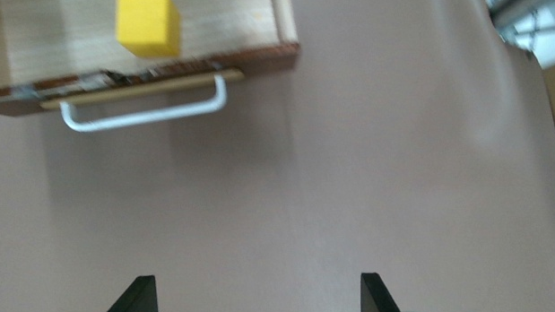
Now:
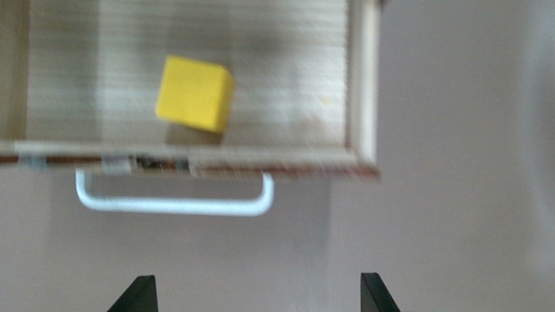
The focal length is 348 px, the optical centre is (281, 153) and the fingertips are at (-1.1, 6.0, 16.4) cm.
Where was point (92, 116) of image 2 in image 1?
[67, 65]
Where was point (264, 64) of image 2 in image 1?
out of view
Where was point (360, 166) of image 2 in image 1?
[283, 42]
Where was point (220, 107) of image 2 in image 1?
[168, 25]
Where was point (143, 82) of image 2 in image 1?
[104, 30]
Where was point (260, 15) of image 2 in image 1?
out of view
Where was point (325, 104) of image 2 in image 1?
[257, 19]
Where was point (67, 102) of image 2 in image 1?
[44, 58]
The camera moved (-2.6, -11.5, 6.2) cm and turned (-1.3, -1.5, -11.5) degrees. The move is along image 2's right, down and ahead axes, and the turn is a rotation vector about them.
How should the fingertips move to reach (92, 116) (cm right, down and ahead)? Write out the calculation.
Same point in image 1: (67, 65)
Lens distortion: small
Without the rotation = (67, 65) rotated by (1.3, 1.5, 11.5) degrees = (100, 18)
Shift in y = 18 - 116 = -98 px
Pixels from centre = 18 - 153 = -135 px
Depth = (focal length * move down - pixels from centre * move ahead) / shift = (348 * (-11.5) - (-135) * 6.2) / (-98) = (-4002 - (-837)) / (-98) = -3165 / (-98) = 32.3 cm
Right of the camera ≈ -17.8 cm
Down from the camera ≈ -3.5 cm
Offset = (right, down, depth) - fingertips = (-17.8, -3.5, 32.3) - (-1.1, 6.0, 16.4) = (-16.7, -9.5, 15.9) cm
Between the fingers? no
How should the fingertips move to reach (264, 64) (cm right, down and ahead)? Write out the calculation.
Same point in image 1: out of view, so can't triangulate
Depth by eye ≈ 32.0 cm
Right of the camera = (x - centre x) * depth / focal length = (264 - 281) * 32.0 / 348 = -1.6 cm
Down from the camera = (y - centre y) * depth / focal length = (64 - 153) * 32.0 / 348 = -8.2 cm
Offset = (right, down, depth) - fingertips = (-1.6, -8.2, 32.0) - (-1.1, 6.0, 16.4) = (-0.5, -14.2, 15.6) cm
Between the fingers? no
